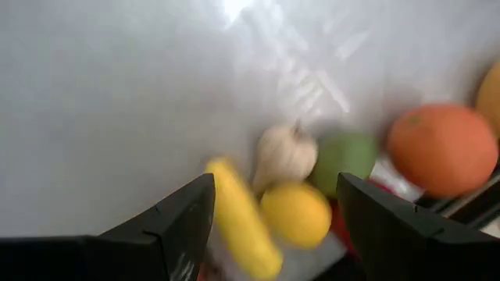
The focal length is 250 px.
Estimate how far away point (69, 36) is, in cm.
17.7
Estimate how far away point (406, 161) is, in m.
0.212
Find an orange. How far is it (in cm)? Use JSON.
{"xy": [442, 148], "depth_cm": 19.3}
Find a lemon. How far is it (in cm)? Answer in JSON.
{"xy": [297, 212], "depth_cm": 20.4}
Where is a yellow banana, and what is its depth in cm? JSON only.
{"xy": [237, 222], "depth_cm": 20.8}
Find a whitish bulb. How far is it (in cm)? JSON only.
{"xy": [285, 154], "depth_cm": 19.2}
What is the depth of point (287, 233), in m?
0.211
